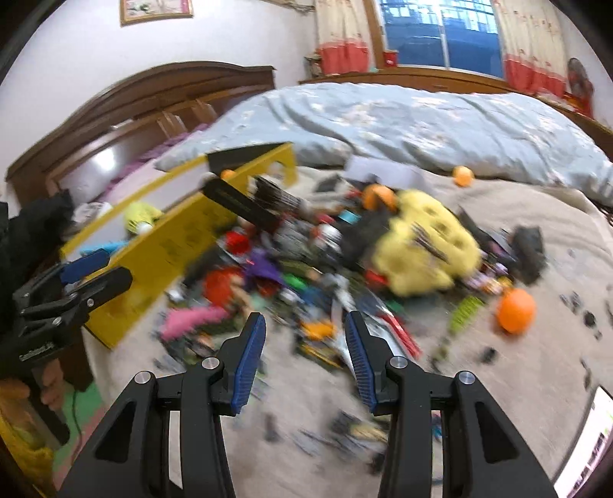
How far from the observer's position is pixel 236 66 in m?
1.270

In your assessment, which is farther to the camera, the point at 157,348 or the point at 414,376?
the point at 157,348

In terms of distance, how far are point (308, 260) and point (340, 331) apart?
78mm

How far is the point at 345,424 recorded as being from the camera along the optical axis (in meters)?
0.137

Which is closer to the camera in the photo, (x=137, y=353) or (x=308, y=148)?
(x=137, y=353)

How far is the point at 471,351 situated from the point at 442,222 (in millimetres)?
116

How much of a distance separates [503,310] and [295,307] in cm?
20.0

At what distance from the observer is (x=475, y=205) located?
0.323 metres

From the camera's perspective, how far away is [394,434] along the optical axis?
4.9cm

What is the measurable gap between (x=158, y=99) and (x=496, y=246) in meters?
1.586

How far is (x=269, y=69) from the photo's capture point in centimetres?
155.1

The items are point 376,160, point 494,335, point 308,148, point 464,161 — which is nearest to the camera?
point 494,335

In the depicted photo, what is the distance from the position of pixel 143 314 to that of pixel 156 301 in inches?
1.04

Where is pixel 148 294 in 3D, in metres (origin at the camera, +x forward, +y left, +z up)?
(0.259, 0.209, -0.048)

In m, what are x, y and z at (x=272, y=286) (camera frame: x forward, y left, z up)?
(0.240, 0.035, -0.029)

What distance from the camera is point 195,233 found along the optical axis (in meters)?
0.309

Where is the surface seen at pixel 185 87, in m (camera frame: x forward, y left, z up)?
(1.043, 0.757, 1.065)

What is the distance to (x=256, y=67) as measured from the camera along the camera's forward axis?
56.26 inches

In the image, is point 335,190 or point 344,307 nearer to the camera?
point 344,307

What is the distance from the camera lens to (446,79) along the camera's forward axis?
1338 mm

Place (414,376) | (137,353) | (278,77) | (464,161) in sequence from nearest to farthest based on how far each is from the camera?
(414,376) < (137,353) < (464,161) < (278,77)

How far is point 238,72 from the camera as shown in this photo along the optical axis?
132.2 centimetres

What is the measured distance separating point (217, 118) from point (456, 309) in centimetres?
155.9
